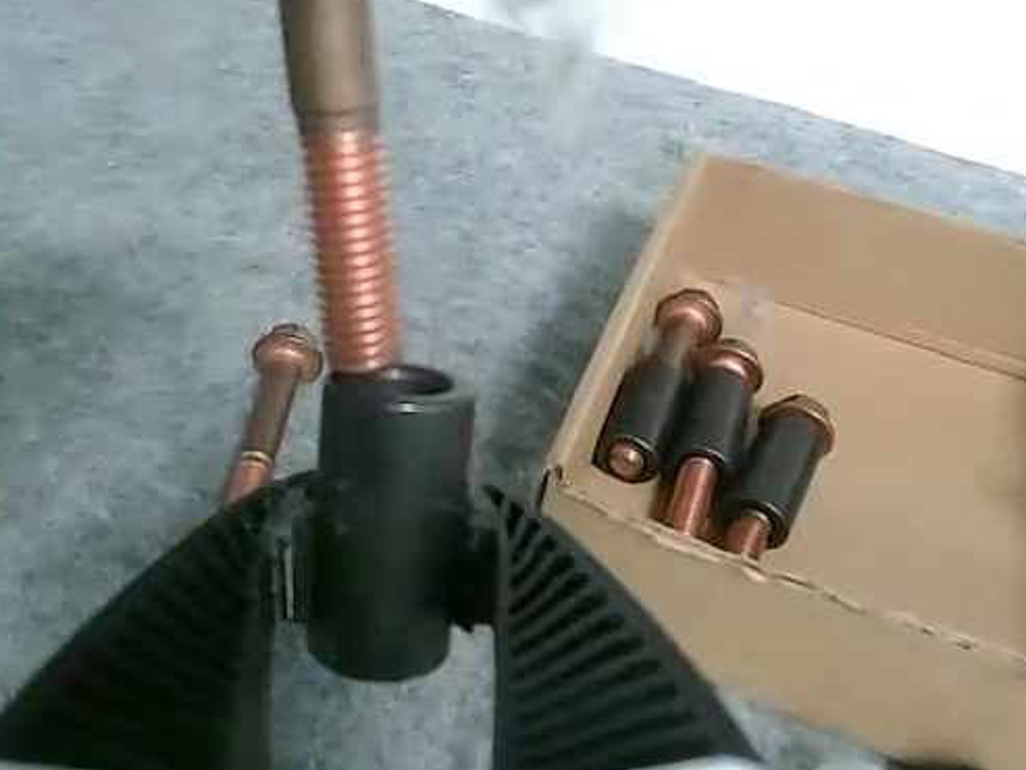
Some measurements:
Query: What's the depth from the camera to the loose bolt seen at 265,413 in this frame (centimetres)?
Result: 25.1
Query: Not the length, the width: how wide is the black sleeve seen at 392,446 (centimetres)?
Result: 2.0
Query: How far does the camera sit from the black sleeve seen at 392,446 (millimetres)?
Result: 108
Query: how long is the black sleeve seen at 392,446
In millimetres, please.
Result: 39
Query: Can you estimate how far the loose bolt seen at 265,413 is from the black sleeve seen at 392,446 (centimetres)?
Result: 14.9
